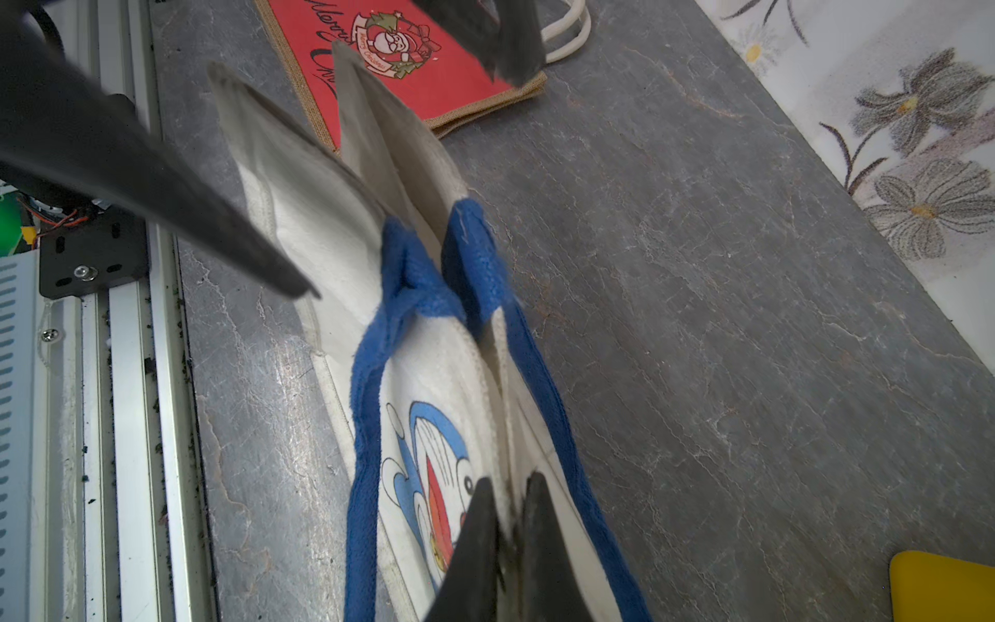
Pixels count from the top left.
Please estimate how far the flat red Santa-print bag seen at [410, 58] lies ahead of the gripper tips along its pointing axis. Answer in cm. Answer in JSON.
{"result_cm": 40.8}
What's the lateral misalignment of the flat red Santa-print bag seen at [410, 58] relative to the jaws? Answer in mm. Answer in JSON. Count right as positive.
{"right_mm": -112}
